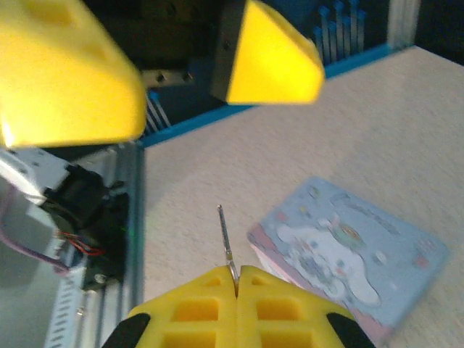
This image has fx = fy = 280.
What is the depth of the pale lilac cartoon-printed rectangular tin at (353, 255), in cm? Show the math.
Actual size ≈ 17.1 cm
Endpoints: (280, 205), (417, 299)
Size in the image = sqrt((417 - 280)^2 + (299 - 205)^2) = 166 px
Distance from the camera = focal length * actual size / size in the image = 280 * 17.1 / 166 = 28.8 cm
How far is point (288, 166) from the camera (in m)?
0.519
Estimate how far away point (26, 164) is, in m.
0.378
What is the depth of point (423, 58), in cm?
63.8
